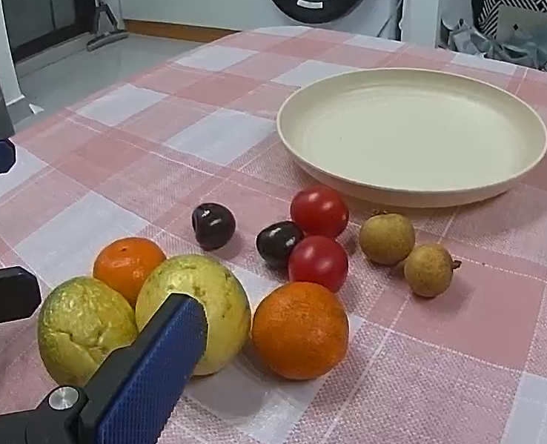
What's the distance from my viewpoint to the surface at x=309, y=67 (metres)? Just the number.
0.459

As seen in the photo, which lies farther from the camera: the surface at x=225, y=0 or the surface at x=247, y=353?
surface at x=225, y=0

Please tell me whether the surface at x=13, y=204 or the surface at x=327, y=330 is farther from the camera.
surface at x=13, y=204

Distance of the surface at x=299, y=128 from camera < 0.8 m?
yes

